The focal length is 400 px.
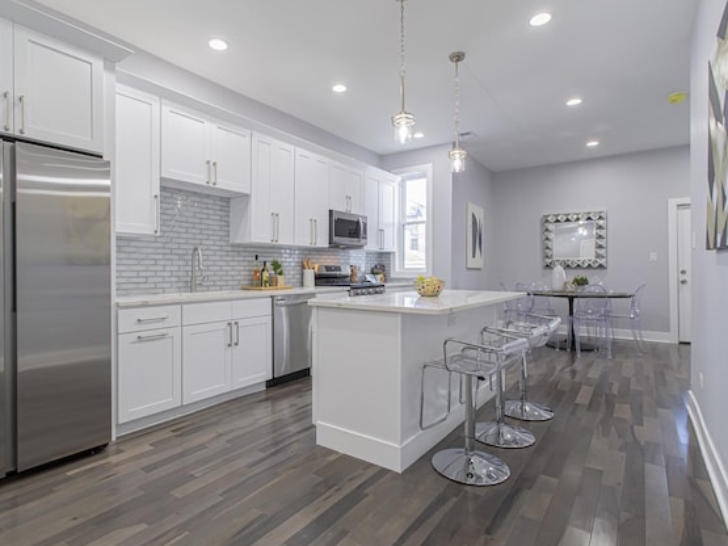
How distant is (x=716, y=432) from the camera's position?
2266 millimetres

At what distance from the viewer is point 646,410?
3.35 m

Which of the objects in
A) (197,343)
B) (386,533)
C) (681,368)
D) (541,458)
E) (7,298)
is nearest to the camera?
(386,533)

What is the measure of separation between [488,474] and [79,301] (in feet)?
8.39

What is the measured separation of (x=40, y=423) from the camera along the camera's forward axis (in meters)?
2.16

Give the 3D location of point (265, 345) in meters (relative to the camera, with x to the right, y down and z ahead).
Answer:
(-0.92, 0.68, 3.69)

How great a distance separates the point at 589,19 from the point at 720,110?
1.43m

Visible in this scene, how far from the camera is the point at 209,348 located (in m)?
3.17

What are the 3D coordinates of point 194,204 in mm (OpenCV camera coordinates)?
(-1609, -653, 3724)

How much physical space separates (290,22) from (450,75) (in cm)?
159

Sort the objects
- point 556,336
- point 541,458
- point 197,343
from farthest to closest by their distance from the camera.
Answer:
1. point 556,336
2. point 197,343
3. point 541,458

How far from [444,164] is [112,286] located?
15.1 ft

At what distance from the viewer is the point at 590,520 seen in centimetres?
188

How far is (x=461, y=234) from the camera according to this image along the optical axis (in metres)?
6.14

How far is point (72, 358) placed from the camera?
2292 millimetres

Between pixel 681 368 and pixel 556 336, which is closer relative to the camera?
pixel 681 368

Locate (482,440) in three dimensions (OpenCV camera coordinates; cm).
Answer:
(78, 111, 272)

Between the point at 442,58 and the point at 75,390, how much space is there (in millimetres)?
3667

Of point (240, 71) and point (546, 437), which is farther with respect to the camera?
point (240, 71)

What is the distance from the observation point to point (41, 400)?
2.16 m

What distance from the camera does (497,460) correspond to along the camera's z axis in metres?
2.38

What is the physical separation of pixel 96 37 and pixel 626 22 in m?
3.65

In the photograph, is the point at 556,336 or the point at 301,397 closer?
the point at 301,397
